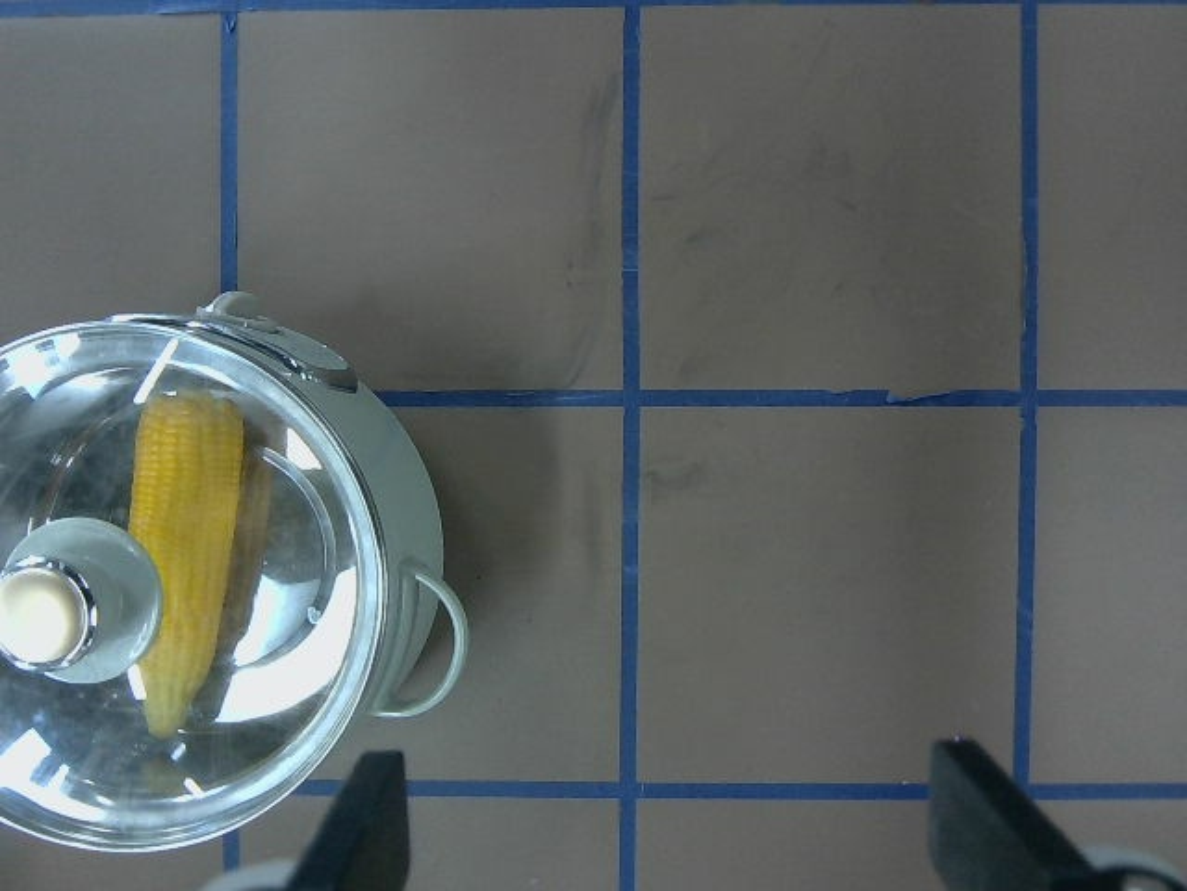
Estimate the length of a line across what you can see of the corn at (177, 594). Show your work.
Physical span ≈ 16.6 cm
Edge pixels: (165, 738), (194, 392)
Span in the image = √((194 - 165)² + (738 - 392)²) = 347 px
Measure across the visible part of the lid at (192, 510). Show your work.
Physical span ≈ 23.6 cm
Edge pixels: (192, 331), (192, 841)
Span in the image = 841 - 331 = 510 px
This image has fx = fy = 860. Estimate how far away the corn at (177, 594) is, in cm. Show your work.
Depth = focal length × physical span / span in the image = 860 × 16.6 / 347 = 41.1 cm
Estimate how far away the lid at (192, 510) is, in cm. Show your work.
Depth = focal length × physical span / span in the image = 860 × 23.6 / 510 = 39.8 cm
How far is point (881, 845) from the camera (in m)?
0.519
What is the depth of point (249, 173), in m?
0.514
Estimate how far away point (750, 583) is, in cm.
51.6
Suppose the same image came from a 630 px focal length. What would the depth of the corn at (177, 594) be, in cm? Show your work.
Depth = focal length × physical span / span in the image = 630 × 16.6 / 347 = 30.1 cm
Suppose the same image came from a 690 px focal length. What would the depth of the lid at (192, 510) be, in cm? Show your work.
Depth = focal length × physical span / span in the image = 690 × 23.6 / 510 = 31.9 cm
